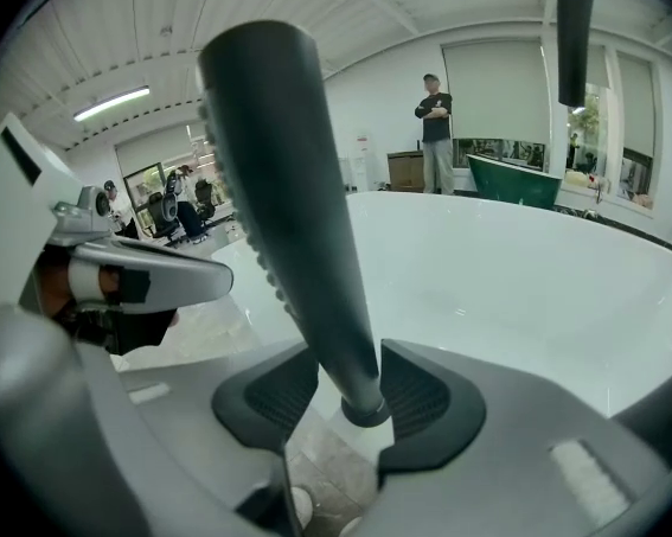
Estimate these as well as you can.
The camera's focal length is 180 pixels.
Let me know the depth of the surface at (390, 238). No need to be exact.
74 cm or so.

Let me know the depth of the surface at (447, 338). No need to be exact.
57 cm or so.

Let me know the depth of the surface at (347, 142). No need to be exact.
322 cm or so.

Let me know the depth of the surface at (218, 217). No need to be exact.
364 cm or so.

